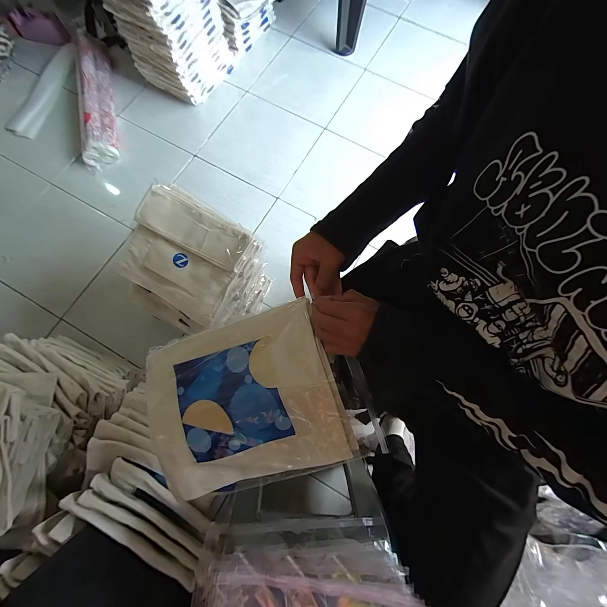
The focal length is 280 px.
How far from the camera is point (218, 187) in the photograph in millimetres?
1093

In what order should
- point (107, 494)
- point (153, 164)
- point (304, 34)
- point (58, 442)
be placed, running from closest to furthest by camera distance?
1. point (107, 494)
2. point (58, 442)
3. point (153, 164)
4. point (304, 34)

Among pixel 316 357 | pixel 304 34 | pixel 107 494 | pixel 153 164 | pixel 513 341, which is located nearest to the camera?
pixel 513 341

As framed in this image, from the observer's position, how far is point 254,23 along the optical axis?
120.6cm

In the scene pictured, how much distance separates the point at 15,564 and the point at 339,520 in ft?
1.893

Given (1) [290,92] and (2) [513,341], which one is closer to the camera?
(2) [513,341]

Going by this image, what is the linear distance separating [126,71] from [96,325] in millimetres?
1245

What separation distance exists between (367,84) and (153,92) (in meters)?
0.961

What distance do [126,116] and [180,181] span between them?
45.0 cm

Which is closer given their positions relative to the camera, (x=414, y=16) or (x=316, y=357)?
(x=316, y=357)

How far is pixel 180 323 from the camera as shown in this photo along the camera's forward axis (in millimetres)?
746

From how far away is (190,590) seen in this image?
1.622 ft

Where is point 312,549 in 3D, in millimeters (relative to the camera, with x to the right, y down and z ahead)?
(12, 344, 385)

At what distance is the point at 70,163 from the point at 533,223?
1.525 meters

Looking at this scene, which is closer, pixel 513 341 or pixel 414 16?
pixel 513 341

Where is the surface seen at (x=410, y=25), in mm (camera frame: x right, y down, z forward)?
(507, -1322, 1309)

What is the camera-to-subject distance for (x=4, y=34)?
112.7 cm

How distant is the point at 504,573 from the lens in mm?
355

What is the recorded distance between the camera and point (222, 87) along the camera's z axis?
1.249m

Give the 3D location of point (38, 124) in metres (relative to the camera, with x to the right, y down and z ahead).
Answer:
(-1.122, -0.755, 1.163)

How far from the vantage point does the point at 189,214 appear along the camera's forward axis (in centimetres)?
67.1

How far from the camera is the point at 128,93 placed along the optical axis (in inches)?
47.50

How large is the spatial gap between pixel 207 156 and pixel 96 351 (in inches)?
33.35
